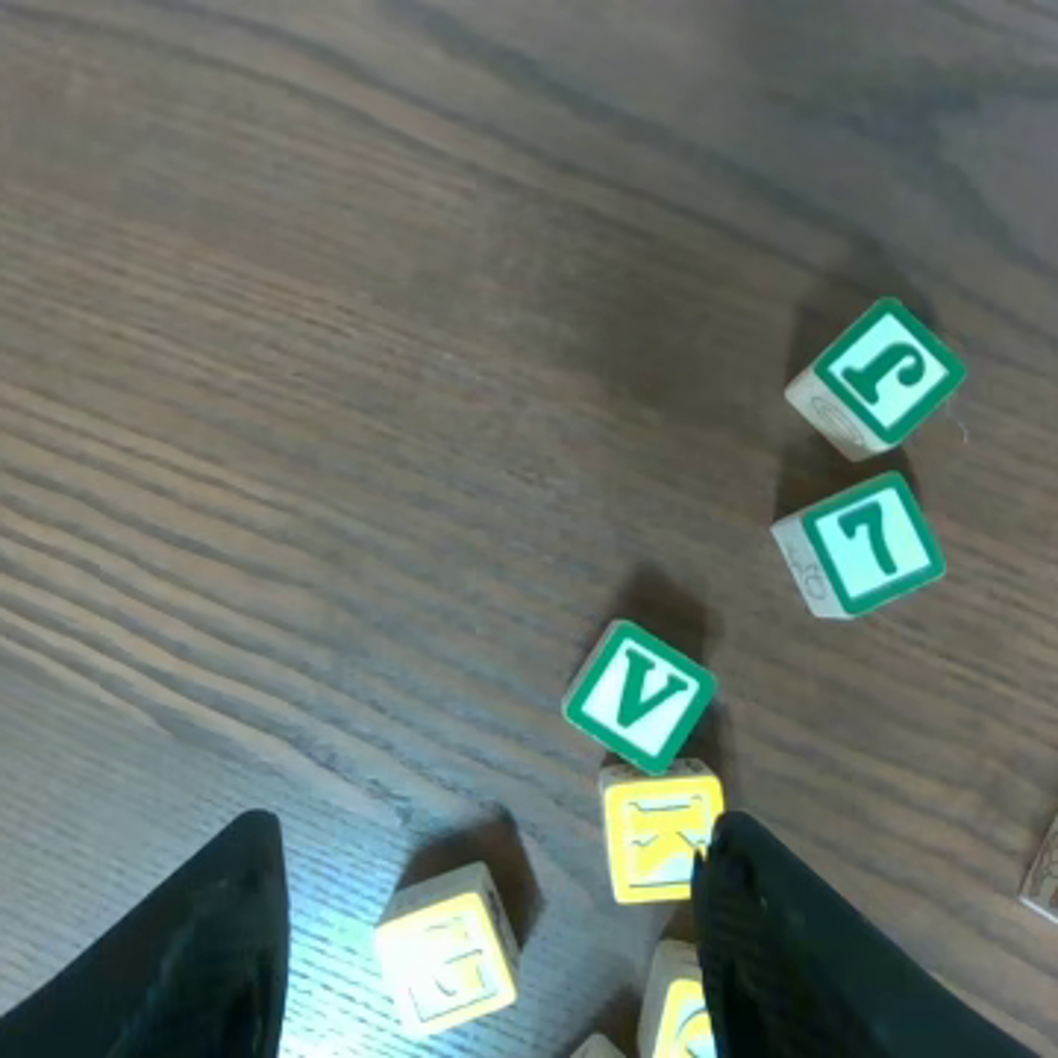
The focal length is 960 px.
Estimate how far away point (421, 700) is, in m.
0.281
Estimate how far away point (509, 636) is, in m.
0.281
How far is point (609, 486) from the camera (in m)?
0.283
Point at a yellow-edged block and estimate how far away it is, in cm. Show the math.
Pixel: (662, 809)
Edges: (660, 778), (669, 901)
Span in the image = √((669 − 660)² + (901 − 778)²) = 123 px
Physical span ≈ 3.1 cm
Depth = focal length × physical span / span in the image = 960 × 3.1 / 123 = 24.2 cm
